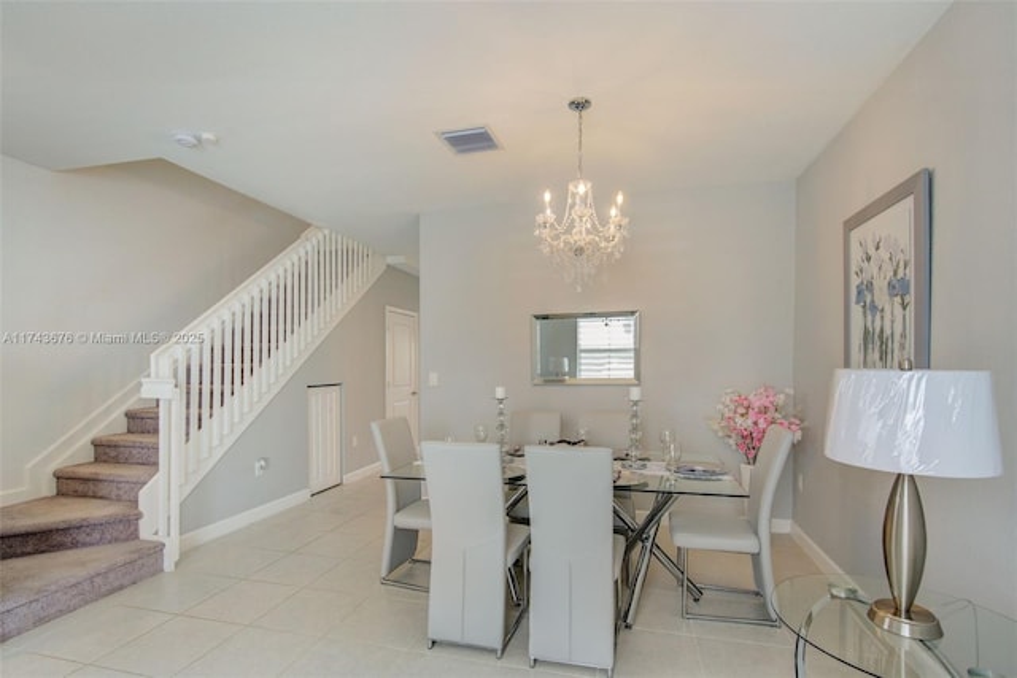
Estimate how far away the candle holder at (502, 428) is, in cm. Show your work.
Endpoints: (502, 396), (502, 454)
True size ≈ 37.8 cm
Apparent size = 454 - 396 = 58 px
Focal length ≈ 500 px
Depth = focal length · true size / apparent size = 500 · 37.8 / 58 = 325.9 cm
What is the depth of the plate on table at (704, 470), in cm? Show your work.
Endpoints: (673, 469), (728, 473)
True size ≈ 29.7 cm
Apparent size = √((728 - 673)² + (473 - 469)²) = 55 px
Depth = focal length · true size / apparent size = 500 · 29.7 / 55 = 270.0 cm
